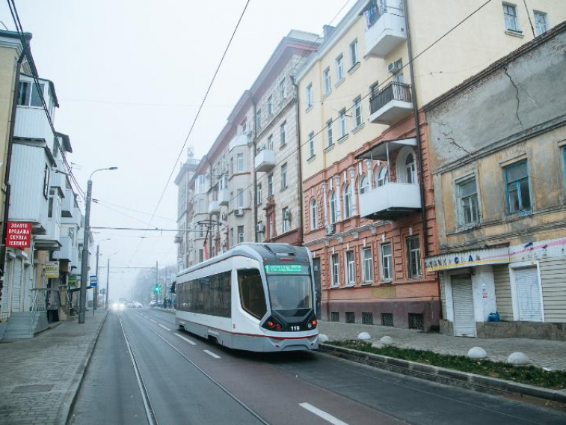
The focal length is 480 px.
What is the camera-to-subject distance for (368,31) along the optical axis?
21561mm

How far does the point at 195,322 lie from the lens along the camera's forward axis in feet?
62.3

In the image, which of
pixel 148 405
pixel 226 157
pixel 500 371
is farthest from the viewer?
pixel 226 157

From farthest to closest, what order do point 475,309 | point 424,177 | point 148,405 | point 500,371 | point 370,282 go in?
point 370,282 → point 424,177 → point 475,309 → point 500,371 → point 148,405

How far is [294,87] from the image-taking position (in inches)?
1265

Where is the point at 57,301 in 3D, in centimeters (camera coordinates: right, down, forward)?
(-1617, 634, 3428)

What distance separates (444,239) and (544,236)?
4.42 m

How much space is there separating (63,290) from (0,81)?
27.7 m

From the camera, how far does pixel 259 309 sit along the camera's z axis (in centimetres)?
1281

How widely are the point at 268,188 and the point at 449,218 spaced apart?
67.1 feet

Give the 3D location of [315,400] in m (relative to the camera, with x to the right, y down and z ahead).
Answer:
(0.55, 3.12, 8.00)

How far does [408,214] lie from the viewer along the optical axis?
2008 cm

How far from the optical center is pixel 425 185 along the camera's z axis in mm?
19098

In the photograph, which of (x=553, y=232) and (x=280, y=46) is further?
(x=280, y=46)

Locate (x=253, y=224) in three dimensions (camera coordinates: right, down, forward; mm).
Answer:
(-2401, 1013, 39600)

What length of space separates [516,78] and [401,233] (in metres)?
7.85

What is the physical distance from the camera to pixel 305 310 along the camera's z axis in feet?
43.0

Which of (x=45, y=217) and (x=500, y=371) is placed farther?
(x=45, y=217)

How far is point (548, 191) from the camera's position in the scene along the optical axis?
13949mm

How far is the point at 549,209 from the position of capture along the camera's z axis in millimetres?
13832

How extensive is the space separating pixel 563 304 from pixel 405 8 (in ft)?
44.7

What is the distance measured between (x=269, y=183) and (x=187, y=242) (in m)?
30.8

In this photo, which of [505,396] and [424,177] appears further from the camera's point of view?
[424,177]
